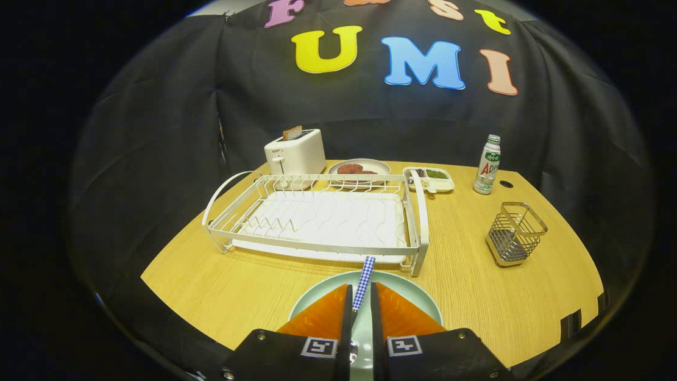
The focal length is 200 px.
Operator: The light wooden table at pixel 236,285 vs the white toaster at pixel 295,152: is the first one farther from the camera? Write 1 for yes and 0 for no.
Robot: 0
Operator: camera to the white divided tray at pixel 432,183 longer than camera to the green-and-white bottle at pixel 487,164? Write 1 for yes and 0 for no.
Robot: 1
Operator: Pick the nearer of the round grey plate at pixel 359,168 and the spot at 306,176.
Robot: The spot at 306,176.
Operator: Is the spot at 246,135 more distant from the camera than 200 centimetres? Write 1 for yes and 0 for no.
Robot: 0
Operator: For the log: distance between the white toaster at pixel 295,152 and the light wooden table at pixel 236,285? Give it in centimeters. A rough figure will do.
Robot: About 39 centimetres.
Operator: need distance the green-and-white bottle at pixel 487,164 to the white divided tray at pixel 432,183
Give it in centimeters. A rough figure will do.
Robot: About 18 centimetres.
